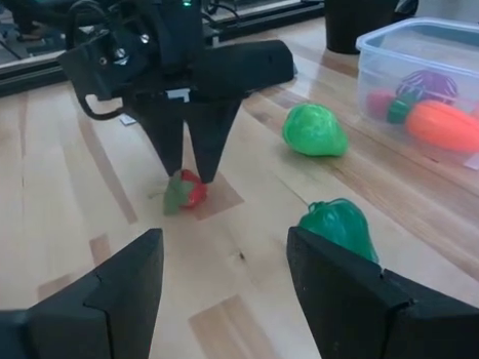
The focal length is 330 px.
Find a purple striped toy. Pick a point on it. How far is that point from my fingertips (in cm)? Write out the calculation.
Where the fingertips would meet: pixel (227, 239), depth ≈ 10.9 cm
Purple striped toy: pixel (425, 84), depth ≈ 29.1 cm
Ahead = object depth − fingertip depth = 29.1 − 10.9 = 18.2 cm
Right of the fingertips ≈ 19.2 cm
Down from the fingertips ≈ -10.5 cm
Total distance = √(ahead² + right² + down²) = √(18.2² + 19.2² + (-10.5)²) = 28.5 cm
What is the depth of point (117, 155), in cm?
36.7
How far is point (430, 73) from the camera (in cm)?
28.1
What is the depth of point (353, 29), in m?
0.51
